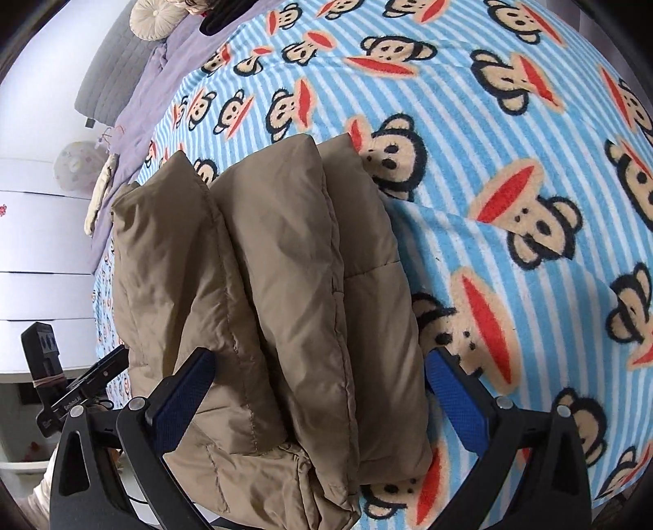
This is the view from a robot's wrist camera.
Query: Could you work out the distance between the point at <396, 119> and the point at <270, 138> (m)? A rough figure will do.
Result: About 0.13 m apart.
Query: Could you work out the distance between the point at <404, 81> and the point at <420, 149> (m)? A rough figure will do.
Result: About 0.07 m apart.
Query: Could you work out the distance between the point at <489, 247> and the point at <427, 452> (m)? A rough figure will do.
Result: About 0.14 m apart.
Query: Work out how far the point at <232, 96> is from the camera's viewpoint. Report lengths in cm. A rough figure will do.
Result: It's 26 cm away.
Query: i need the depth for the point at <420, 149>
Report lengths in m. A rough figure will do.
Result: Roughly 0.15 m from the viewpoint.
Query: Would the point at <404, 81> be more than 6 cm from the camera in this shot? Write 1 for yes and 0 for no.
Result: 1
